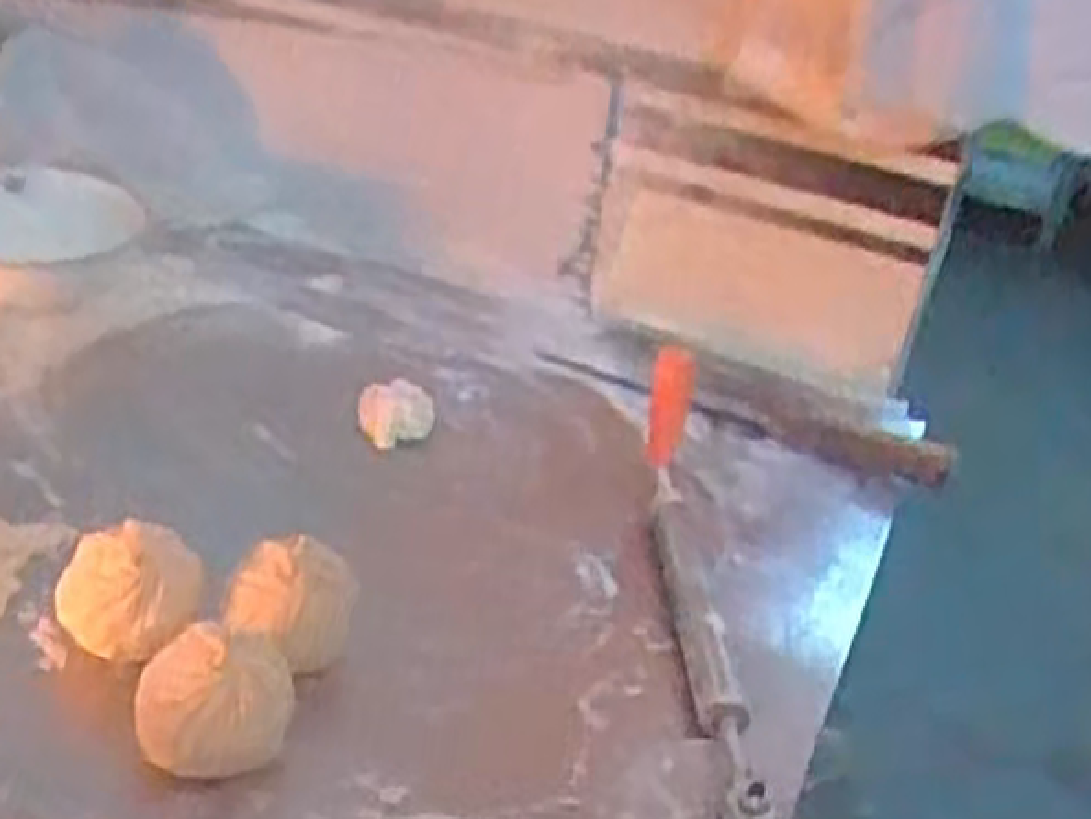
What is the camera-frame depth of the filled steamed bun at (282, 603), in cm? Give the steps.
Edges: (238, 563), (345, 645)
Actual span parallel to the image plane ≈ 6.7 cm
Span in pixels = √((345 − 238)² + (645 − 563)²) = 135 px
Focal length ≈ 1470 px
Depth = focal length × actual span / span in pixels = 1470 × 6.7 / 135 = 73.0 cm
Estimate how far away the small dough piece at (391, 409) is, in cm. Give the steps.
Edges: (357, 414), (436, 414)
Actual span parallel to the image plane ≈ 5.2 cm
Span in pixels = 436 − 357 = 79 px
Depth = focal length × actual span / span in pixels = 1470 × 5.2 / 79 = 96.8 cm
